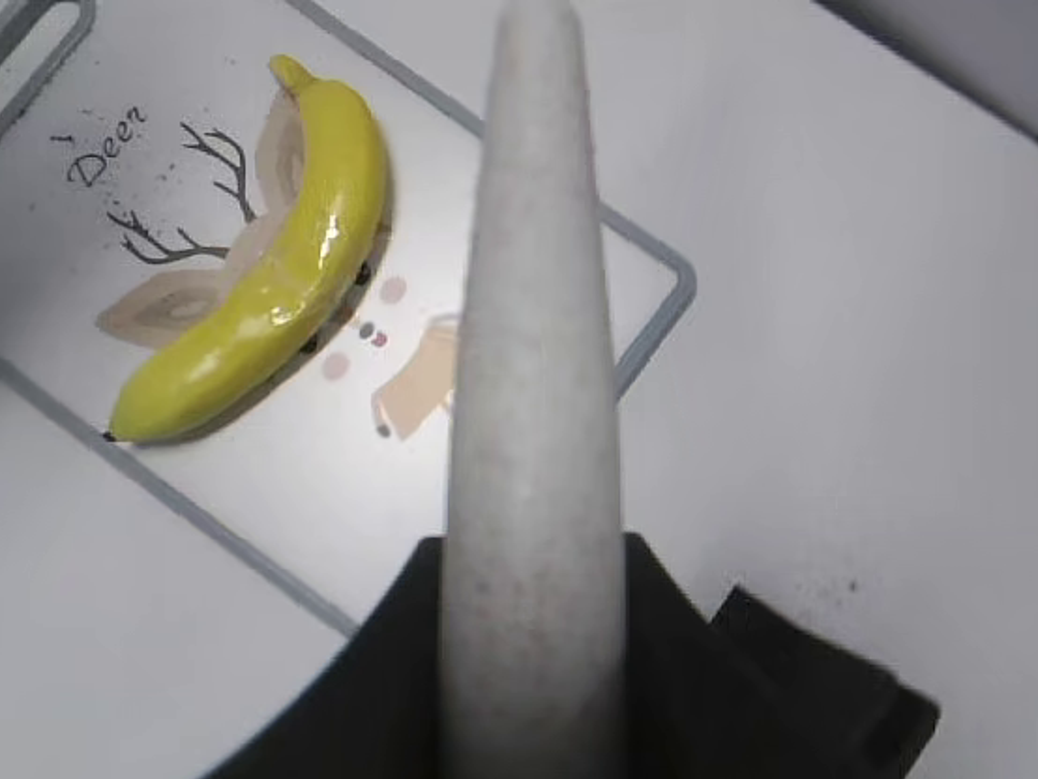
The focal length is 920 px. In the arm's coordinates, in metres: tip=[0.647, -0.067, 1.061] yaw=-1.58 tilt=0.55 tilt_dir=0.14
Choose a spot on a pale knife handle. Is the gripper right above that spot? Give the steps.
Pale knife handle: pixel (534, 375)
Going straight down, the gripper lands at: (534, 607)
Error right in the picture ≈ 0.003 m
Error up in the picture ≈ 0.025 m
Picture right, in the arm's axes = (cos(yaw), sin(yaw)) = (cos(-1.58), sin(-1.58)) = (-0.009, -1.000)
Picture up, in the arm's axes = (-sin(yaw), cos(yaw)) = (1.000, -0.009)
Move = error right × picture right + error up × picture up = 0.003 × (-0.009, -1.000) + 0.025 × (1.000, -0.009) = (0.025, -0.003) m
New position = tip + move = (0.647, -0.067) + (0.025, -0.003) = (0.672, -0.070) m
Distance to move = √(0.025² + (-0.003)²) = 0.025 m
Lined up (within 0.02 m)? 0.025 ≥ 0.02, so no
